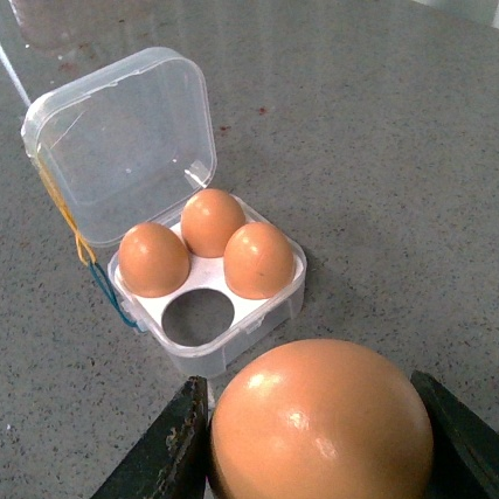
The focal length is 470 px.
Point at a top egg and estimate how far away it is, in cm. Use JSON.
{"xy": [210, 215], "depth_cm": 28.0}
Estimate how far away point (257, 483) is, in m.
0.077
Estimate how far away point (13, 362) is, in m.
0.291
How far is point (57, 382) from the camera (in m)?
0.279
